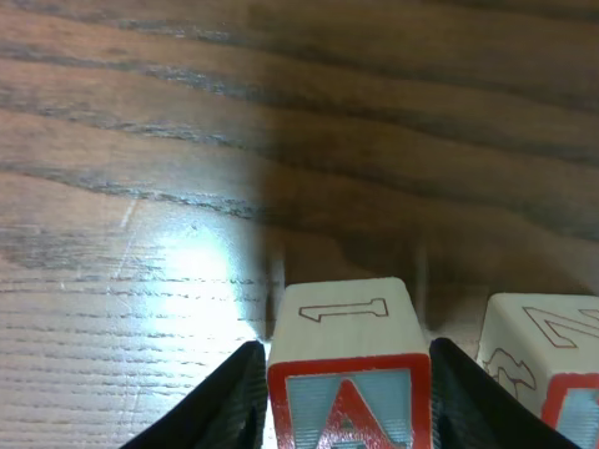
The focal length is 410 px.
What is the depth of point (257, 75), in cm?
8.6
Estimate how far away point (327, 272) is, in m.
0.100
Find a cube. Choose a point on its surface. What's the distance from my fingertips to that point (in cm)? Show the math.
Where the fingertips would meet: pixel (341, 371), depth ≈ 9.5 cm
Cube: pixel (350, 366), depth ≈ 7.3 cm
Forward = object depth − fingertip depth = 7.3 − 9.5 = -2.2 cm
Right of the fingertips ≈ 0.2 cm
Down from the fingertips ≈ -0.9 cm
Distance = √(forward² + right² + down²) = √((-2.2)² + 0.2² + (-0.9)²) = 2.4 cm
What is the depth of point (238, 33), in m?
0.083
